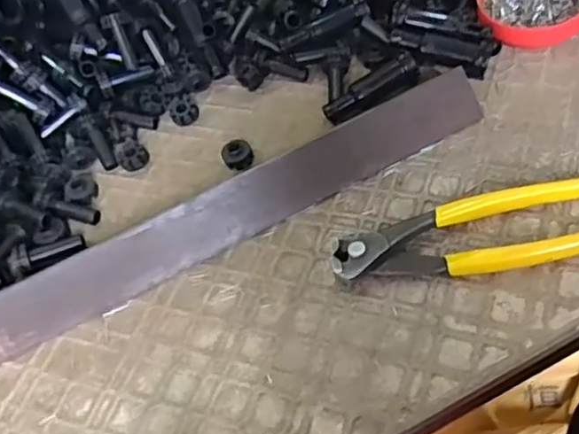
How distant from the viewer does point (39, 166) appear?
451 mm

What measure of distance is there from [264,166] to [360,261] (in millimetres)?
84

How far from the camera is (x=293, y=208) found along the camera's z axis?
0.40 metres

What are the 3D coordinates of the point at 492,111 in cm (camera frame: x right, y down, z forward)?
(13.0, -6.8, 41.0)

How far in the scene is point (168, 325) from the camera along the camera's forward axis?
1.229 ft

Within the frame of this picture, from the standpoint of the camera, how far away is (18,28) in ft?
1.61

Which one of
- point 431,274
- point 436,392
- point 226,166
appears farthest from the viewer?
point 226,166

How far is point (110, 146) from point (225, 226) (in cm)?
12.3

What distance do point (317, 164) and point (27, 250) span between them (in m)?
0.18

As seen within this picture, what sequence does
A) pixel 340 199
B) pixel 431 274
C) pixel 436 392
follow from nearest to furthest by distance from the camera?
pixel 436 392, pixel 431 274, pixel 340 199

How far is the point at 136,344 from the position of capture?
0.37m

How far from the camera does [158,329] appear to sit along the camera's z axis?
375mm

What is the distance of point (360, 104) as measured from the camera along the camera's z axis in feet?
1.40

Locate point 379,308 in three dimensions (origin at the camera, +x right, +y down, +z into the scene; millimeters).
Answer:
(48, 48, 347)

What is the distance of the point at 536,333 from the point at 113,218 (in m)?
0.26

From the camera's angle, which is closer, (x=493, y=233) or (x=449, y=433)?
(x=493, y=233)

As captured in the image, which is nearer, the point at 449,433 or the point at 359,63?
the point at 359,63

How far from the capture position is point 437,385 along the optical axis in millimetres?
315

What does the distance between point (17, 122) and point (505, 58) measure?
32.8cm

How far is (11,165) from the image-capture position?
1.458 ft

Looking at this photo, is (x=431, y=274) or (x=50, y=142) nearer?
(x=431, y=274)

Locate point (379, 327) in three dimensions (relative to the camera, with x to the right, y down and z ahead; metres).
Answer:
(0.047, 0.057, 0.342)

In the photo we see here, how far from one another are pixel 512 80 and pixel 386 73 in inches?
3.32
